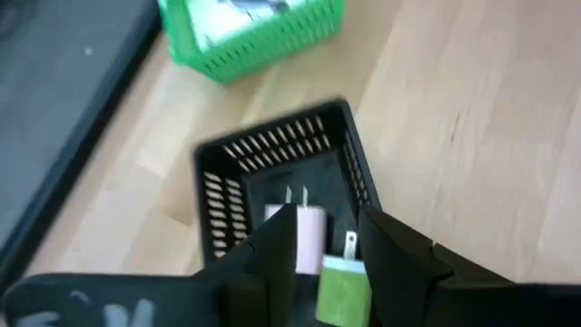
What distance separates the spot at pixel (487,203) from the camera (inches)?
7.6
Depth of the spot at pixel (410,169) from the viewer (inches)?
8.4
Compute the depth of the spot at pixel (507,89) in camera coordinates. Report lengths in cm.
21.4
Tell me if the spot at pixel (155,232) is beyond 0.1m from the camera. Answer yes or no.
Yes.
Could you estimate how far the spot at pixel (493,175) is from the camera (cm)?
19.8
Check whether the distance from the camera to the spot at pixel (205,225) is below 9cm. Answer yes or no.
No.
